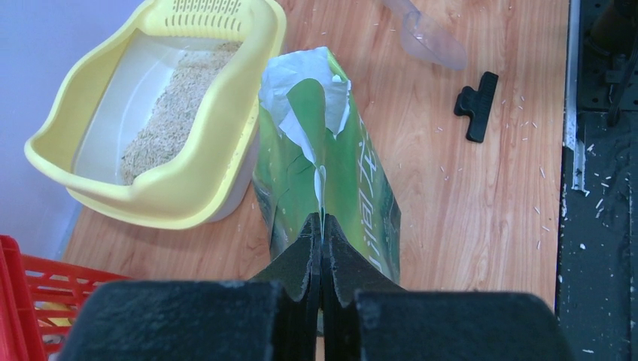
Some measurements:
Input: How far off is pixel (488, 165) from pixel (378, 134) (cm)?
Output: about 14.8 cm
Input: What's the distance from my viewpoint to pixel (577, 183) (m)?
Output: about 0.374 m
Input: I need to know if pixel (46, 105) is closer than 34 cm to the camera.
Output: no
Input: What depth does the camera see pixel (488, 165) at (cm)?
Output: about 40.7 cm
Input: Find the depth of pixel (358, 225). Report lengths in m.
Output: about 0.174 m
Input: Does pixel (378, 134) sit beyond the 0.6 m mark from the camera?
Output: no
